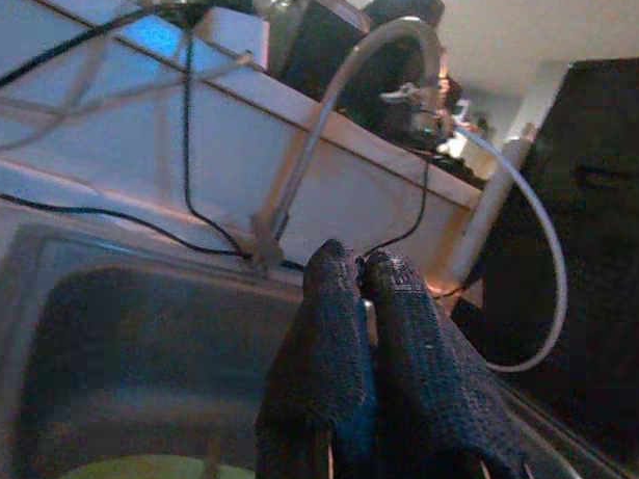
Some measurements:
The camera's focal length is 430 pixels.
For this image, is the camera closer to the spot at pixel column 596, row 305 or not, when compared with the spot at pixel column 461, row 294? (Y/N) -> Y.
Assess if the spot at pixel column 392, row 240 is at a larger distance from the camera than the spot at pixel column 497, row 407. (Y/N) -> Y.
Please give distance of the spot at pixel column 20, row 186 from the spot at pixel column 596, row 305. -> 64.9cm.
